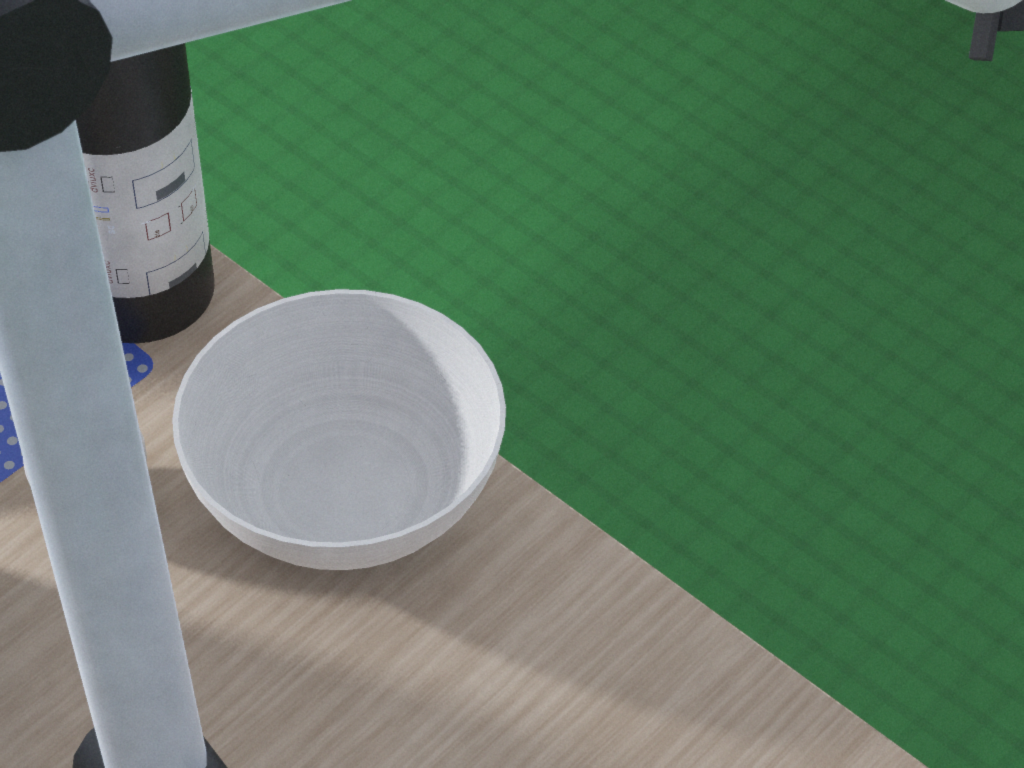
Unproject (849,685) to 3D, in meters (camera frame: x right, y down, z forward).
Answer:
(0.301, 0.269, 2.424)

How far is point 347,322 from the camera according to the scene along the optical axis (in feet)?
5.007

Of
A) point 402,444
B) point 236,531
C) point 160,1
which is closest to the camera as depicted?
point 160,1

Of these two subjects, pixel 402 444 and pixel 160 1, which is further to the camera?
pixel 402 444

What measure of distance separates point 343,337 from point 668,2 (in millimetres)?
1546

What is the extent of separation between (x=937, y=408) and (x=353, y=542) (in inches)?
52.08

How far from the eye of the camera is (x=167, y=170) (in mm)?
1489

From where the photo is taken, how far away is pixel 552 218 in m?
2.791

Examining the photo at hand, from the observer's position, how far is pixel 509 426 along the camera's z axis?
8.577 feet

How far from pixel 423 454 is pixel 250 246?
1.277m

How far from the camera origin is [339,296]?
1.515 m

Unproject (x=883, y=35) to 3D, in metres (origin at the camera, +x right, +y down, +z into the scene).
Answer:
(0.406, -0.381, 2.968)

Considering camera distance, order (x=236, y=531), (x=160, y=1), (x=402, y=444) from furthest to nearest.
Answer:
(x=402, y=444), (x=236, y=531), (x=160, y=1)

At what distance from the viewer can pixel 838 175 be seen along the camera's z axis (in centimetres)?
283.1

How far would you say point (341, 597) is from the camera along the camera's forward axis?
1.465m

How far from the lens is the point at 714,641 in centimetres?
144.7

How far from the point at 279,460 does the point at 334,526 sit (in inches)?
2.19

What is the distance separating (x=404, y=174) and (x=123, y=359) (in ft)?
6.040

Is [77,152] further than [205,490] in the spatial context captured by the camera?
No

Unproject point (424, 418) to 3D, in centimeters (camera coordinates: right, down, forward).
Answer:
(-4.9, 1.9, 152.6)

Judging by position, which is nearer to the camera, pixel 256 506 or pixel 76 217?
pixel 76 217

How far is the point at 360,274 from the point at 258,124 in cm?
24.4

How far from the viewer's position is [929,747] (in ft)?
7.815
